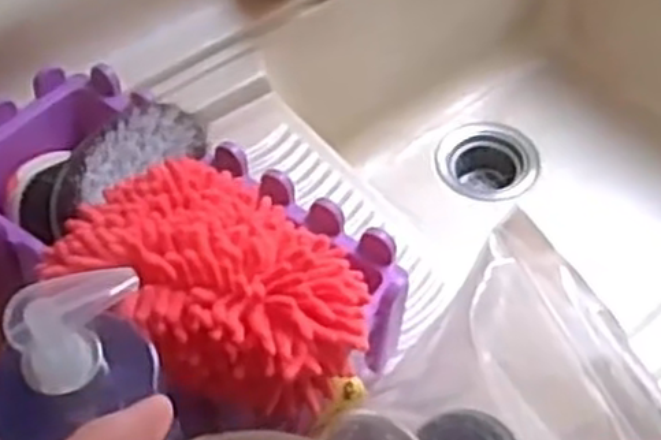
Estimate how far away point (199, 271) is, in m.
0.534
